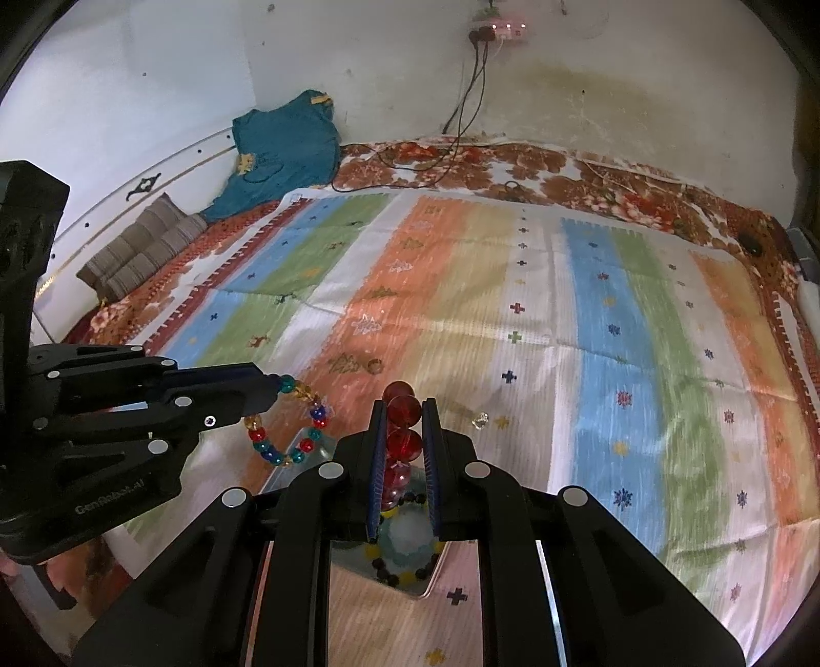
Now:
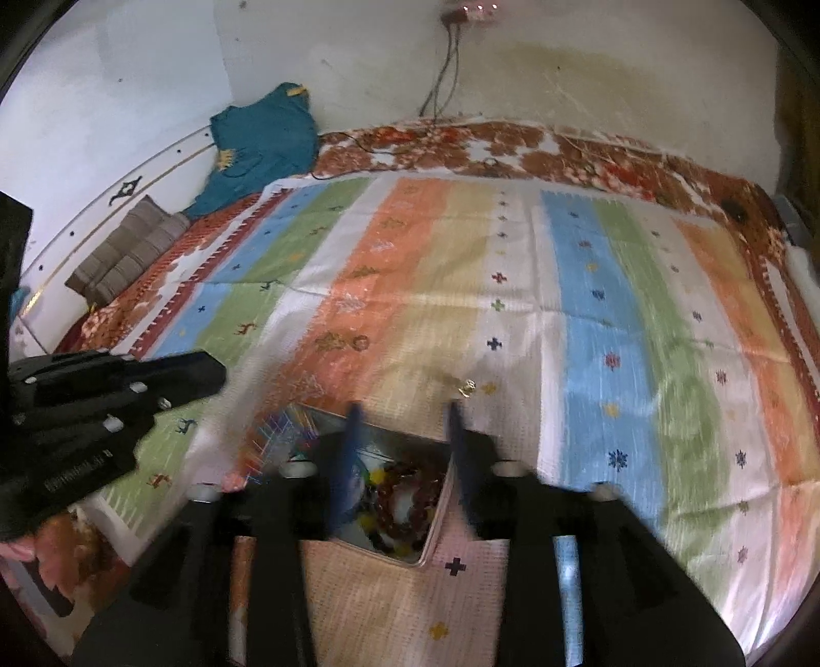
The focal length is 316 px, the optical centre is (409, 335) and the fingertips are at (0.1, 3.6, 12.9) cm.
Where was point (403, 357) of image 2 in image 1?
[417, 385]
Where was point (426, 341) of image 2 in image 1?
[441, 370]
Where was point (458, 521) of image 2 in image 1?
[462, 553]
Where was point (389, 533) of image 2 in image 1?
[393, 562]
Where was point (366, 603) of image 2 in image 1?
[366, 626]
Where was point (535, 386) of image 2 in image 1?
[547, 421]
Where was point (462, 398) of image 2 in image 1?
[474, 431]
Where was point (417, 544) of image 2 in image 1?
[420, 573]
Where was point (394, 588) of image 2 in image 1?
[395, 614]
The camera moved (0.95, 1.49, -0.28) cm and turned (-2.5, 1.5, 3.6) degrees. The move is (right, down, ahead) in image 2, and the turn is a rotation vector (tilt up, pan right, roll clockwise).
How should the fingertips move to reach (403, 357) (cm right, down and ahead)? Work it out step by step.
Same point in image 1: (417, 385)
Lens distortion: small
With the camera's turn undone = (417, 385) rotated by (2.5, -1.5, -3.6) degrees = (411, 371)
Shift in y = 371 - 357 = 14 px
Pixels from centre = 371 - 335 = 36 px
Depth = (focal length * move down - pixels from centre * move ahead) / shift = (316 * 1.49 - 36 * (-0.28)) / 14 = (470.84 - (-10.08)) / 14 = 480.92 / 14 = 34.4 cm
Right of the camera = (x - centre x) * depth / focal length = (403 - 409) * 34.4 / 316 = -0.7 cm
Down from the camera = (y - centre y) * depth / focal length = (357 - 335) * 34.4 / 316 = 2.4 cm
From the fingertips = (right, down, depth) - fingertips = (-0.7, 2.4, 34.4) - (0.1, 3.6, 12.9) = (-0.8, -1.2, 21.5) cm
Would closing now pinch that exact spot? no
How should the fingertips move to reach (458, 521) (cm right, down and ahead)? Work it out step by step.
Same point in image 1: (462, 553)
Lens distortion: too large to triangulate
Depth ≈ 22.0 cm
Right of the camera ≈ 3.9 cm
Down from the camera ≈ 14.8 cm
From the fingertips = (right, down, depth) - fingertips = (3.9, 14.8, 22.0) - (0.1, 3.6, 12.9) = (3.8, 11.2, 9.1) cm
Would closing now pinch that exact spot? no
